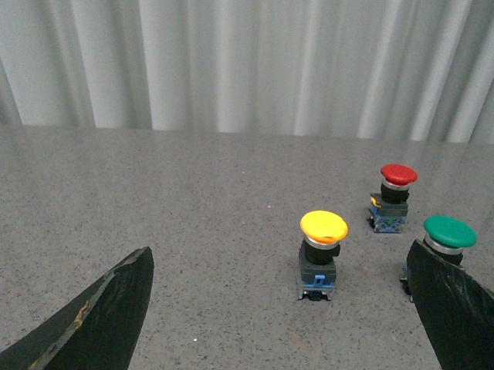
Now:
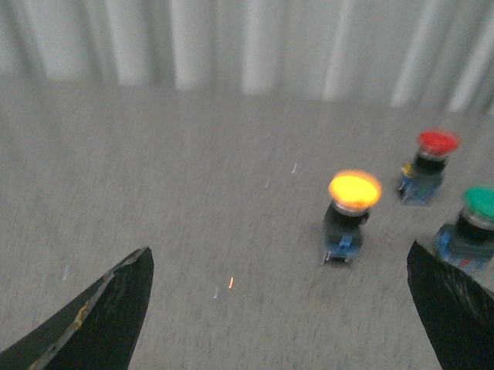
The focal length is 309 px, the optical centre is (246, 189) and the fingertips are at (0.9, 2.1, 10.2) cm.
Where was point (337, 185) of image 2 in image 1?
[307, 222]
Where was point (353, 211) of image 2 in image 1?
[326, 244]
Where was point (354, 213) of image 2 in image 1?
[327, 246]
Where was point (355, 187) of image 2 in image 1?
[325, 222]
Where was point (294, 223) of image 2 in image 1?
[272, 259]
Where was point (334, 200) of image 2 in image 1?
[306, 236]
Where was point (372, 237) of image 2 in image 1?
[347, 266]
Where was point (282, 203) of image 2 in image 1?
[259, 238]
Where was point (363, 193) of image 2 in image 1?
[332, 228]
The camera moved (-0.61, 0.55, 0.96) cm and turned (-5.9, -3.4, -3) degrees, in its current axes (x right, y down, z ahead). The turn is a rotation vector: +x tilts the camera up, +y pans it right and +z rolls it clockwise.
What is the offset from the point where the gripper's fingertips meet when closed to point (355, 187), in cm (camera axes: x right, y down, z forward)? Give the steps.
Match in image 1: (325, 222)
Lens distortion: small
Corrected for the turn = (325, 222) rotated by (5.9, 3.4, 3) degrees = (343, 195)
Disparity in x = 343 - 355 = -12 px
Pixels from centre = 343 - 246 = 97 px
Depth = (focal length * move right - pixels from centre * move ahead) / disparity = (309 * (-0.61) - 97 * 0.96) / (-12) = (-188.49 - 93.12) / (-12) = -281.61 / (-12) = 23.5 cm
Right of the camera = (x - centre x) * depth / focal length = (355 - 246) * 23.5 / 309 = 8.3 cm
Down from the camera = (y - centre y) * depth / focal length = (187 - 189) * 23.5 / 309 = -0.2 cm
Offset = (right, down, depth) - fingertips = (8.3, -0.2, 23.5) - (0.9, 2.1, 10.2) = (7.4, -2.3, 13.3) cm
Would the fingertips close on that exact spot? no
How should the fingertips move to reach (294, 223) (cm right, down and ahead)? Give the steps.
Match in image 1: (272, 259)
Lens distortion: small
Corrected for the turn = (272, 259) rotated by (5.9, 3.4, 3) degrees = (287, 228)
Disparity in x = 287 - 294 = -7 px, too small to triangulate
Depth: about 31.6 cm
Right of the camera = (x - centre x) * depth / focal length = (294 - 246) * 31.6 / 309 = 4.9 cm
Down from the camera = (y - centre y) * depth / focal length = (223 - 189) * 31.6 / 309 = 3.5 cm
Offset = (right, down, depth) - fingertips = (4.9, 3.5, 31.6) - (0.9, 2.1, 10.2) = (4.0, 1.4, 21.4) cm
Would the fingertips close on that exact spot? no
